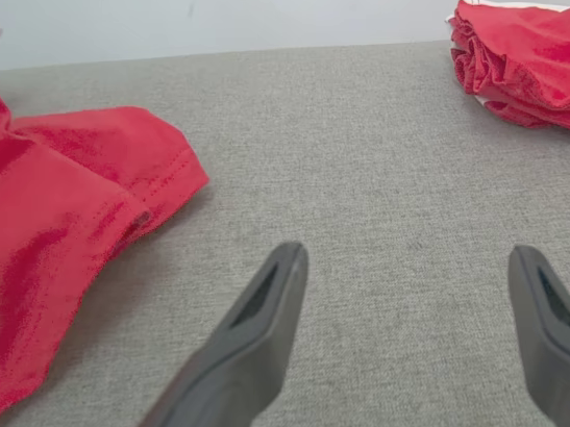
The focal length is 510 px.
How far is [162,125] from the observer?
25.6cm

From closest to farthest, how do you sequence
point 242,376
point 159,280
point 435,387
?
point 242,376 → point 435,387 → point 159,280

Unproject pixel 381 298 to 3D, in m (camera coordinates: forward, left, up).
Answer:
(0.203, -0.038, -0.034)

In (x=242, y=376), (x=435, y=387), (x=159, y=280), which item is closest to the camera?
(x=242, y=376)

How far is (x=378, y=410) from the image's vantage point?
0.564 ft

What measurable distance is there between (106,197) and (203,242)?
0.047m

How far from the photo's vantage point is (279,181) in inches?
10.44

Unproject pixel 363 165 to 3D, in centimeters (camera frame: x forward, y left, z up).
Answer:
(26.8, -4.0, 2.5)

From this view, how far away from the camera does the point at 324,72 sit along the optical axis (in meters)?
0.370

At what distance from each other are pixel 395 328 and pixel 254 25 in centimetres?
51.0

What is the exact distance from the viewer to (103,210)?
202 millimetres

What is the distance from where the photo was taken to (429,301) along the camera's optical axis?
0.652ft

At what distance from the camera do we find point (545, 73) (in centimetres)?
24.3

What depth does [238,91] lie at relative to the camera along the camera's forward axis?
0.355 meters

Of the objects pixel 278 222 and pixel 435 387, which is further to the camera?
pixel 278 222

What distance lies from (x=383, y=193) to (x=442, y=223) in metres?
0.034

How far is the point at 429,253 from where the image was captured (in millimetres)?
216

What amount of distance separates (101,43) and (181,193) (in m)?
0.470

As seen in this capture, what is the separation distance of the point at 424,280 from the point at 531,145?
122 mm

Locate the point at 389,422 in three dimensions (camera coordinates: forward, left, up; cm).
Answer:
(16.9, -3.4, -6.9)

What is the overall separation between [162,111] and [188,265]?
14.2 centimetres

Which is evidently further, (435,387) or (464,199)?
(464,199)

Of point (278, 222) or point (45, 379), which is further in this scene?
point (278, 222)
